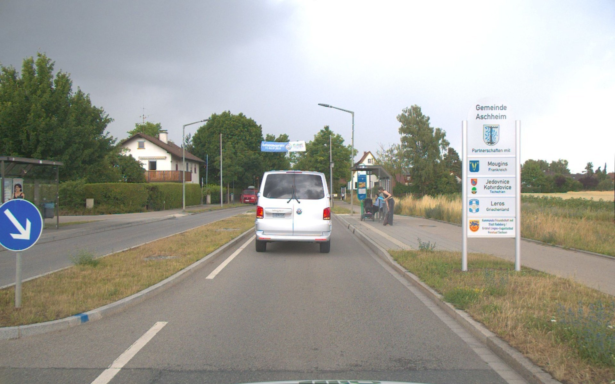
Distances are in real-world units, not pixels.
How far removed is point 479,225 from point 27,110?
63.5 feet

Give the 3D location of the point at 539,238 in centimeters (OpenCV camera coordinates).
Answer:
(695, 145, 1584)

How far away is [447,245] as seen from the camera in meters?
13.8

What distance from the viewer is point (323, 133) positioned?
184ft

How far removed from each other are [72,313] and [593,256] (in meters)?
10.8

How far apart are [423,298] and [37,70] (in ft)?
70.7

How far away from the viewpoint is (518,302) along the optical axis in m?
6.37

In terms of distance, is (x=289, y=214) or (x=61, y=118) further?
(x=61, y=118)

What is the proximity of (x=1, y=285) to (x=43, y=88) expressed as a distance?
50.9ft

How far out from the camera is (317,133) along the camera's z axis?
6864 cm

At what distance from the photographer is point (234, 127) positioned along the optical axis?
252 ft

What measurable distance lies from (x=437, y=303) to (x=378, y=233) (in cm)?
1043

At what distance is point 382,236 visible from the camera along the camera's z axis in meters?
16.1

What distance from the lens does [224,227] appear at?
21.0 metres

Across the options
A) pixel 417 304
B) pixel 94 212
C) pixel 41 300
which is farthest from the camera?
pixel 94 212

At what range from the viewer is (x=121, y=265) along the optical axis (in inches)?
388

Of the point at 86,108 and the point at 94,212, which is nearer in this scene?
the point at 86,108

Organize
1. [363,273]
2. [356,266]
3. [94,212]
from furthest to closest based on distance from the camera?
[94,212], [356,266], [363,273]

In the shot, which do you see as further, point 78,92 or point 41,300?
point 78,92

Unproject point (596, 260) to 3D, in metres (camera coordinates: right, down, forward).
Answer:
(6.10, 1.47, 11.11)

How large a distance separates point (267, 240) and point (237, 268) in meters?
1.79

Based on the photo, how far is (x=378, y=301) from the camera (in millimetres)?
7194

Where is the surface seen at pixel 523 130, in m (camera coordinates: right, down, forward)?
(3.67, -0.98, 9.02)
